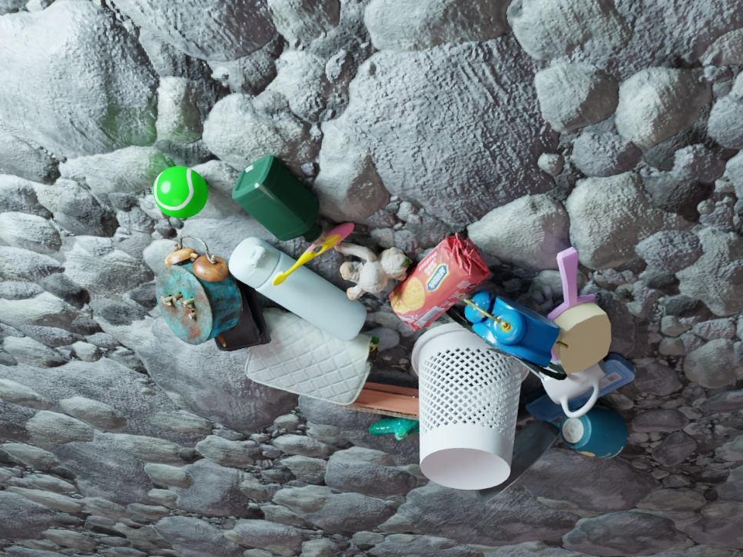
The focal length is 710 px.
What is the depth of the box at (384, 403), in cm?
121.8
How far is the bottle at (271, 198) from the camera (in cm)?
90.3
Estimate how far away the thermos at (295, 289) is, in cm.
102.0
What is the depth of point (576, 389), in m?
1.075
